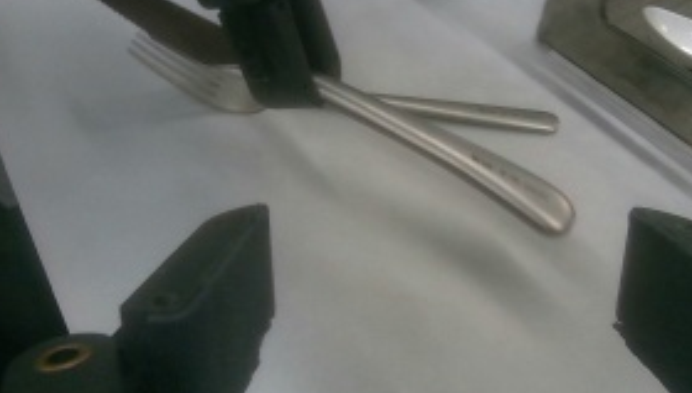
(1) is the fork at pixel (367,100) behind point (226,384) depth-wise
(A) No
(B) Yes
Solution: B
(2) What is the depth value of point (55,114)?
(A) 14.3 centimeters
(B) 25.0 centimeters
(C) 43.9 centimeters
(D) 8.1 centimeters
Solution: B
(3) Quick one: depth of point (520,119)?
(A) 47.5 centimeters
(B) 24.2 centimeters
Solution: B
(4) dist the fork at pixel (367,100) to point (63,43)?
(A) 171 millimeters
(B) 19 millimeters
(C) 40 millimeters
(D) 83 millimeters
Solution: A
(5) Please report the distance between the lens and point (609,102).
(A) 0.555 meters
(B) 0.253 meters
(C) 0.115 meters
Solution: B
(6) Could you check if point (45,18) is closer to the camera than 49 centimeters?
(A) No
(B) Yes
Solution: B
